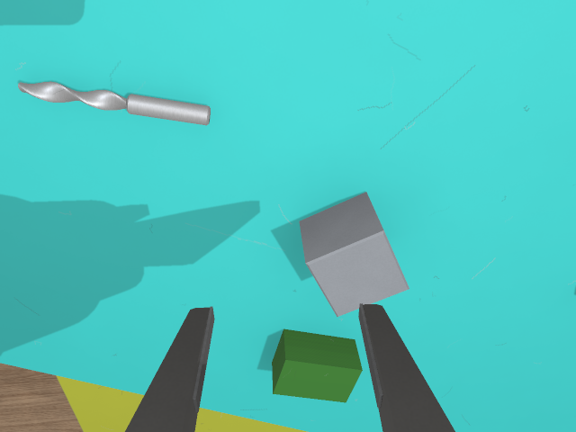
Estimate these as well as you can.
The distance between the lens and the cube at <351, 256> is 7 in.
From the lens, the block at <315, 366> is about 10 in away.
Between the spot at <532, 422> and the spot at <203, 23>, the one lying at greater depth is the spot at <532, 422>.
